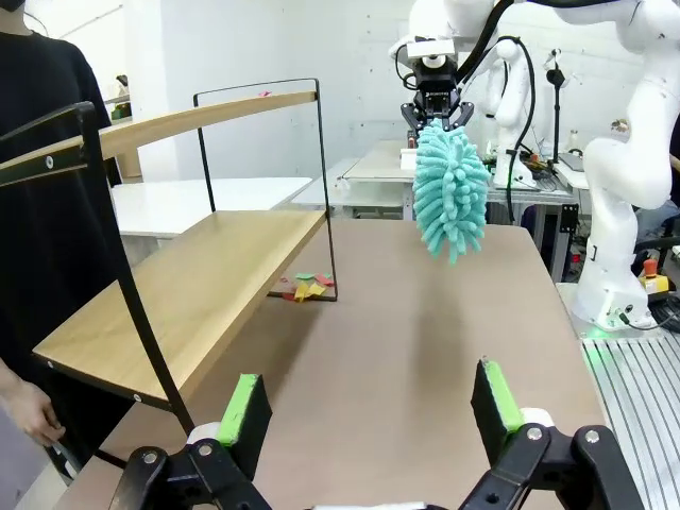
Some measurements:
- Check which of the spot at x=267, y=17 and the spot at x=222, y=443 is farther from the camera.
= spot at x=267, y=17
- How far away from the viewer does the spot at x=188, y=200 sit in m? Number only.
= 1.34
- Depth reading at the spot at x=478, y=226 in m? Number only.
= 0.32
